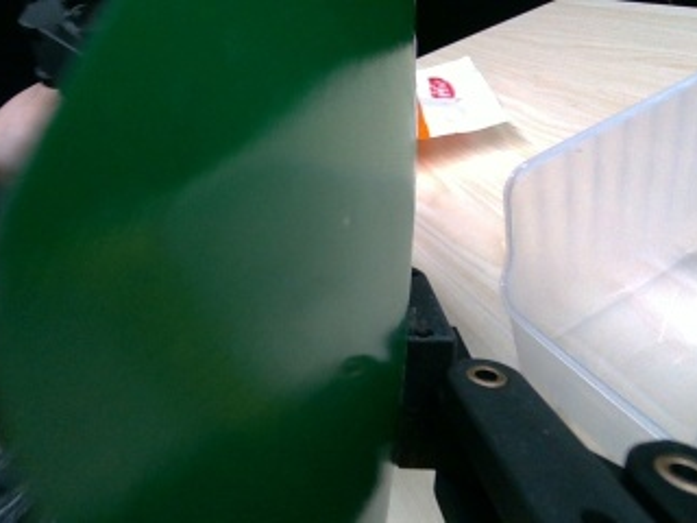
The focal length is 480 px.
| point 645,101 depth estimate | 7.7 inches |
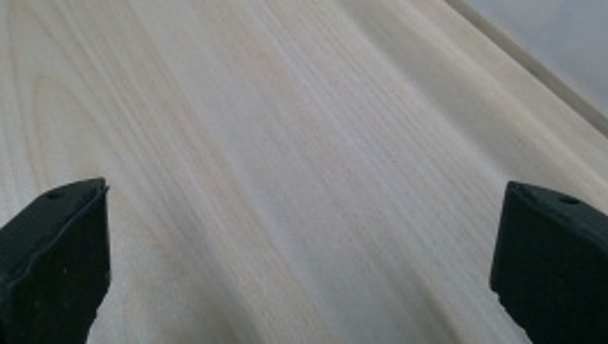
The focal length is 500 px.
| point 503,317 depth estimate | 4.8 inches |
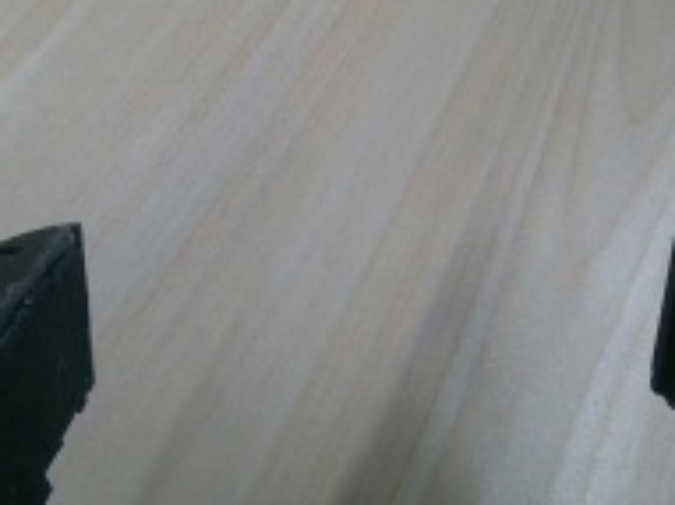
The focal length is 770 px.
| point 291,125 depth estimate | 6.2 inches |
